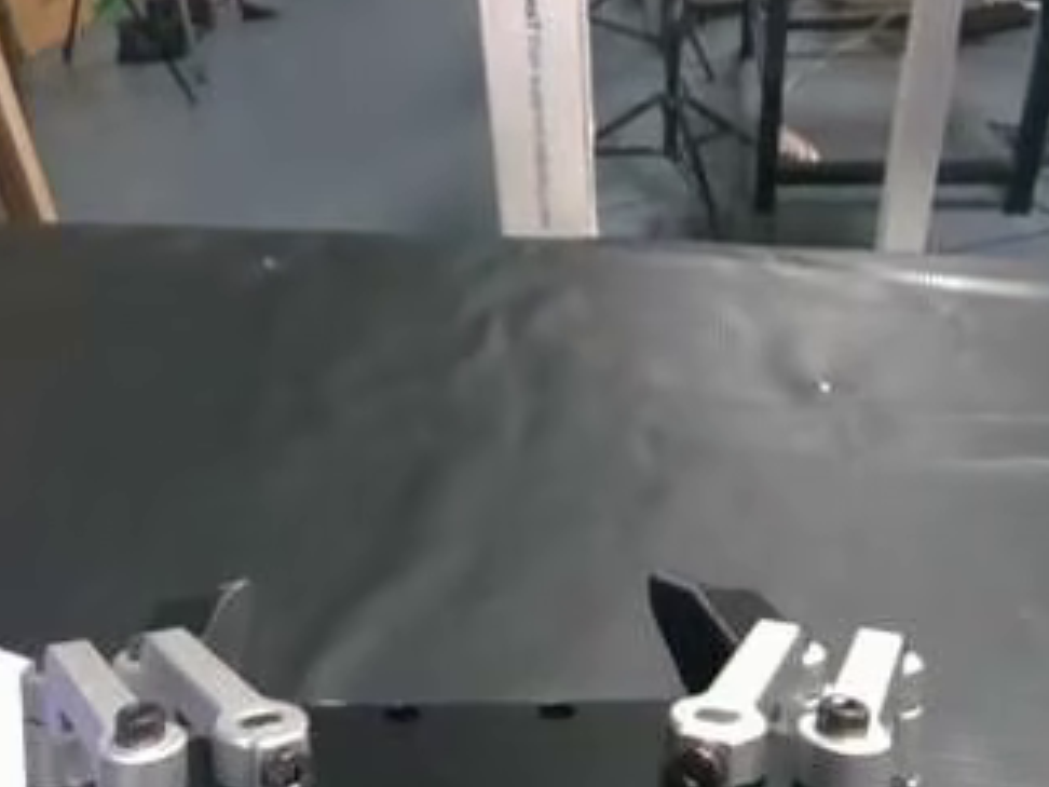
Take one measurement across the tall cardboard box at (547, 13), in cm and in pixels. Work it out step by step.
Physical size ≈ 10.9 cm
Edges: (481, 16), (585, 12)
Apparent size = √((585 − 481)² + (16 − 12)²) = 104 px
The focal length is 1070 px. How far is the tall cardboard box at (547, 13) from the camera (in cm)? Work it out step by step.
Distance = focal length × physical size / apparent size = 1070 × 10.9 / 104 = 112.1 cm
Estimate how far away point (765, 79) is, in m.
2.116
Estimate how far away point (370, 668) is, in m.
0.339
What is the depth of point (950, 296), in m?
0.477
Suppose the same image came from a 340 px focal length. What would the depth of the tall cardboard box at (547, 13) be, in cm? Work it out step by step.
Distance = focal length × physical size / apparent size = 340 × 10.9 / 104 = 35.6 cm
